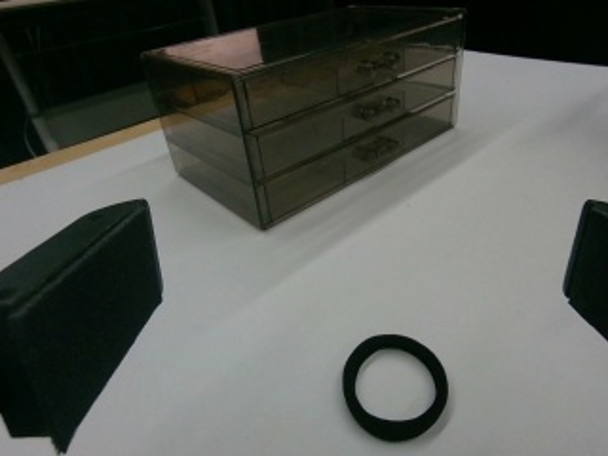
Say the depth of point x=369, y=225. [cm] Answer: 28.3 centimeters
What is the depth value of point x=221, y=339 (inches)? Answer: 8.4 inches
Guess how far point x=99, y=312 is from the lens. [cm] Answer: 7.3 centimeters
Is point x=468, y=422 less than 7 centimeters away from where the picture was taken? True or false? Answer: false
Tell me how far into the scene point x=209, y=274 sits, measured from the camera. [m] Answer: 0.259 meters
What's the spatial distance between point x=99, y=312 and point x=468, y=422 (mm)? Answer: 149 millimeters
